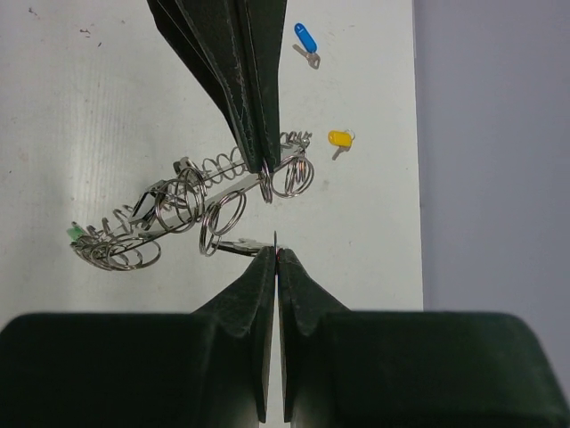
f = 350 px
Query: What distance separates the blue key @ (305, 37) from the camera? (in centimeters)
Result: 53.2 centimeters
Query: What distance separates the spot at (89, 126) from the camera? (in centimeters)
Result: 33.9 centimeters
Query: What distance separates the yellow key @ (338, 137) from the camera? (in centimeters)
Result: 56.2 centimeters
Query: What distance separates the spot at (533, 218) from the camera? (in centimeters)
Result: 55.0 centimeters
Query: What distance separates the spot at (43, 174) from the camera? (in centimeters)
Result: 31.2 centimeters
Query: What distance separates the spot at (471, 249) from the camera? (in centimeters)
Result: 62.4 centimeters
